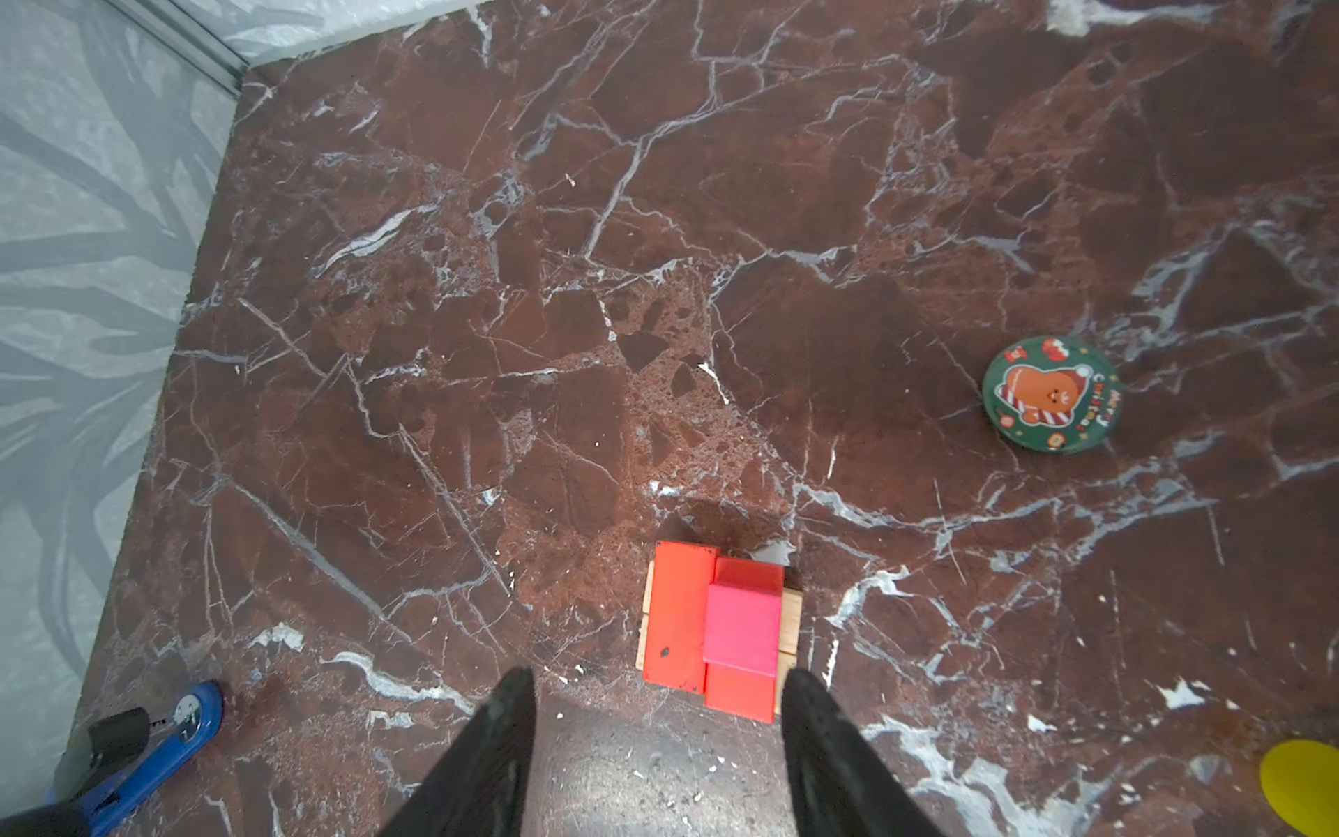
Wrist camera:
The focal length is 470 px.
- If this photo were printed on thin paper and viewed from the back against a light, which side would the round green badge be on, left or right?
- Left
- Reading the scene left to right like a line of text, which comes first, the pink-magenta cube at (741, 640) or the round green badge?
- The pink-magenta cube
